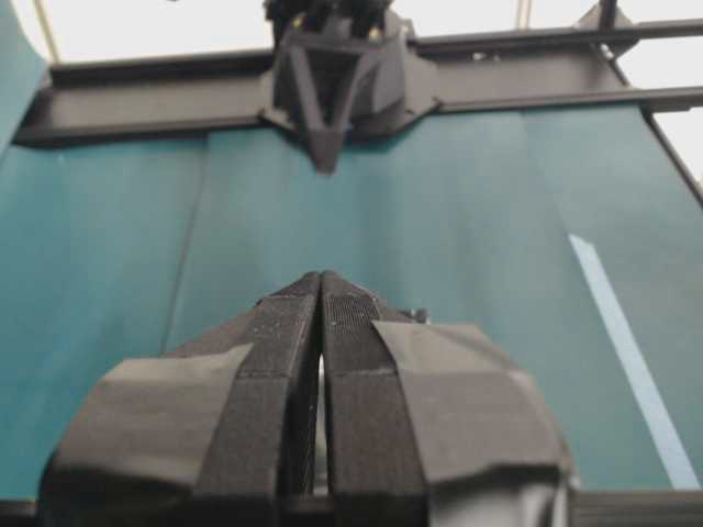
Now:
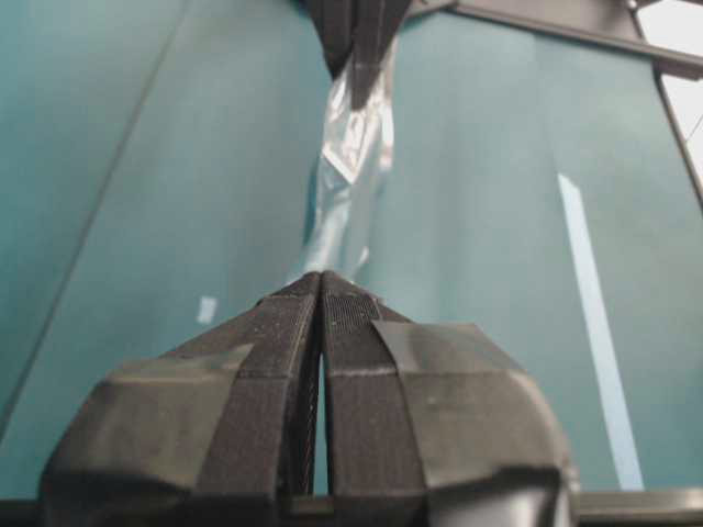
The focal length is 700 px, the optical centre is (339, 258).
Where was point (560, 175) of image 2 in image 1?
[571, 235]
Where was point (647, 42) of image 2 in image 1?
[631, 87]
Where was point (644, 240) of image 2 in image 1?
[666, 277]
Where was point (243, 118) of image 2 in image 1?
[269, 258]
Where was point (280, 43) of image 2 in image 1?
[290, 183]
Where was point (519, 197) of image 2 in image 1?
[535, 266]
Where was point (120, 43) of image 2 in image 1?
[153, 220]
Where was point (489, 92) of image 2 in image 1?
[488, 176]
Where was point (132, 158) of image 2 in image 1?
[179, 319]
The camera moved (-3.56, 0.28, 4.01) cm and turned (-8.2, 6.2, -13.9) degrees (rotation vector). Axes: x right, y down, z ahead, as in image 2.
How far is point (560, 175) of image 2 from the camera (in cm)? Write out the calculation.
Match in image 1: (571, 235)
Lens distortion: small
Without the rotation = (571, 235) rotated by (8.2, -6.2, 13.9) degrees = (503, 183)
Disparity in x = 503 - 560 = -57 px
Pixels from centre = 503 - 339 = 164 px
Depth = (focal length × move right - pixels from centre × move ahead) / disparity = (700 × (-3.56) - 164 × 4.01) / (-57) = (-2492 - 657.64) / (-57) = -3149.64 / (-57) = 55.3 cm
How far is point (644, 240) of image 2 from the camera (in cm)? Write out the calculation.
Match in image 1: (666, 277)
Lens distortion: small
Without the rotation = (666, 277) rotated by (8.2, -6.2, 13.9) degrees = (577, 245)
Disparity in x = 577 - 644 = -67 px
Pixels from centre = 577 - 339 = 238 px
Depth = (focal length × move right - pixels from centre × move ahead) / disparity = (700 × (-3.56) - 238 × 4.01) / (-67) = (-2492 - 954.38) / (-67) = -3446.38 / (-67) = 51.4 cm
